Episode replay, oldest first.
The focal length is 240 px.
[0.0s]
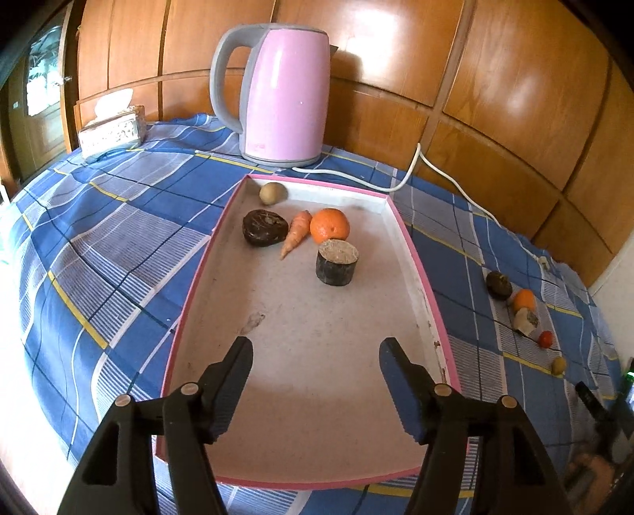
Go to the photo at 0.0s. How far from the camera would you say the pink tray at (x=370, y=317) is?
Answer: 19.8 centimeters
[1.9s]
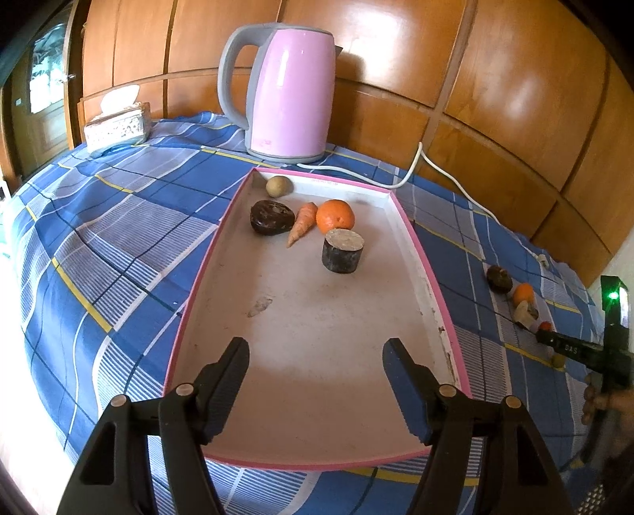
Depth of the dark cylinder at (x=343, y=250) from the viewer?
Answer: 20.0 centimeters
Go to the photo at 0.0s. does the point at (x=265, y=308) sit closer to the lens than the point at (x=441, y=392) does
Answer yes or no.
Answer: no
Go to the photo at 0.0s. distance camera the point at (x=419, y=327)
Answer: 19.6 centimeters
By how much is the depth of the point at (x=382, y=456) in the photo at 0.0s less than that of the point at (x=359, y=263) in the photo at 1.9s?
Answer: 10.9 centimeters
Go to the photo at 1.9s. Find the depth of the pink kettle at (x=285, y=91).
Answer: 27.8 centimeters
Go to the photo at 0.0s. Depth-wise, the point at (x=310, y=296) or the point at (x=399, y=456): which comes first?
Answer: the point at (x=399, y=456)
